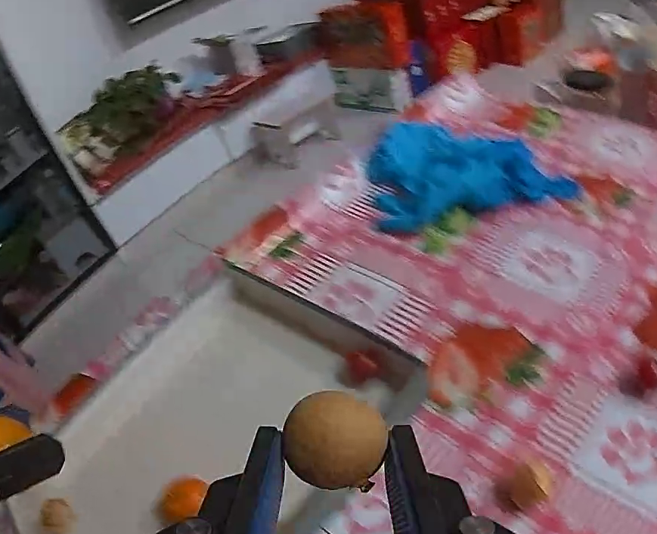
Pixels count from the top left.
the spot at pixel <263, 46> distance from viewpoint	1.86 m.
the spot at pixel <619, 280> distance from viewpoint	0.33 m.
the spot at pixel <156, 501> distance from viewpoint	0.28 m.
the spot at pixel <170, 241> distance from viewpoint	1.59 m.
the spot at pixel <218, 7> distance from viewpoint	1.76 m.
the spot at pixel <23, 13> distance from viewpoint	1.22 m.
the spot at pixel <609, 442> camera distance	0.24 m.
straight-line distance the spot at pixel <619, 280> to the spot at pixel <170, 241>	1.49 m.
